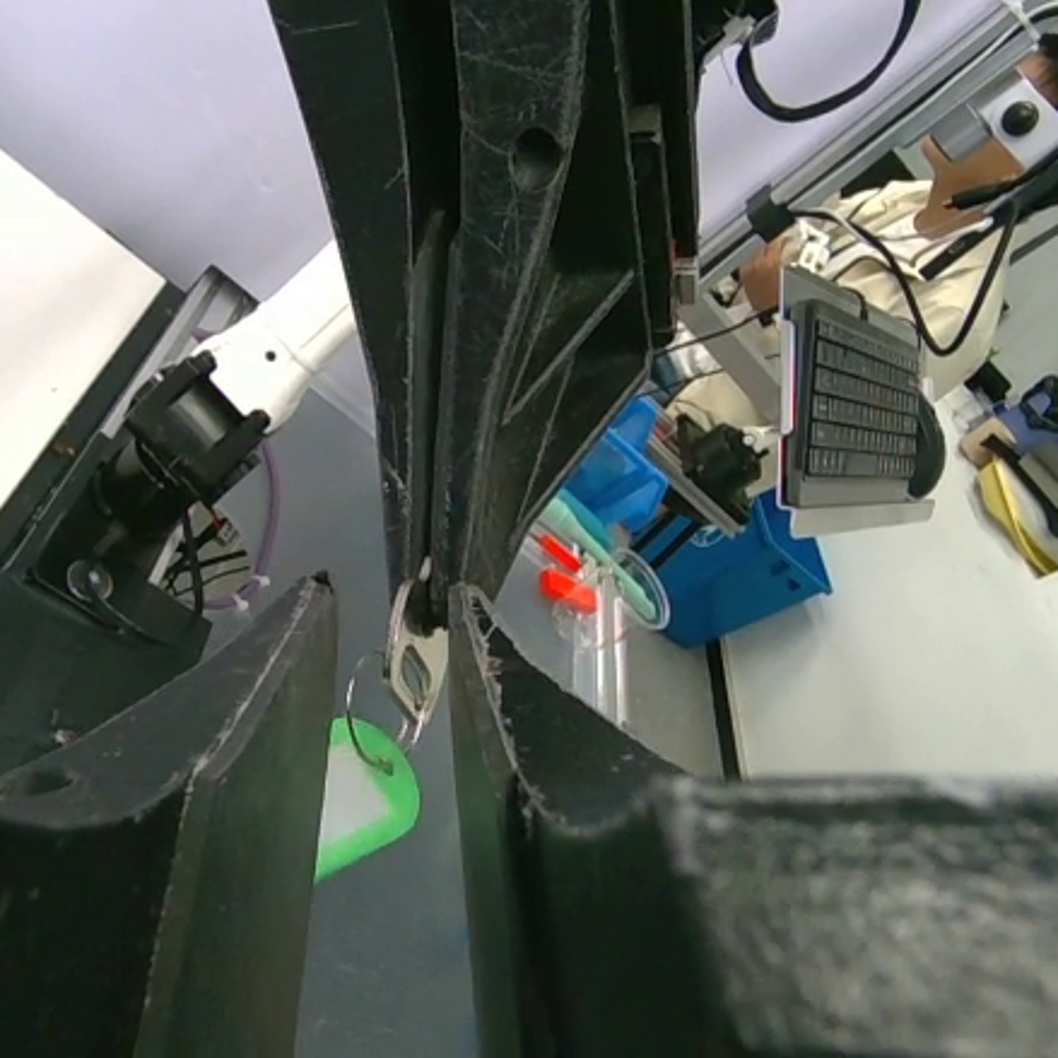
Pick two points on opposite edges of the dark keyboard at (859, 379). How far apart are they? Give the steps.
Real span ≈ 12.1 cm
Opposite edges: (857, 476), (861, 322)
Apparent span = √((861 - 857)² + (476 - 322)²) = 154 px
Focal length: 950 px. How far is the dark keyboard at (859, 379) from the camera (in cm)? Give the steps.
Distance from the camera = focal length · real span / apparent span = 950 · 12.1 / 154 = 74.6 cm
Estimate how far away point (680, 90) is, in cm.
17.5
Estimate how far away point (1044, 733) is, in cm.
211.2
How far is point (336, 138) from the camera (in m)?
0.157
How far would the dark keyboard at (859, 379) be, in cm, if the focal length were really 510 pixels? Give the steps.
Distance from the camera = focal length · real span / apparent span = 510 · 12.1 / 154 = 40.1 cm
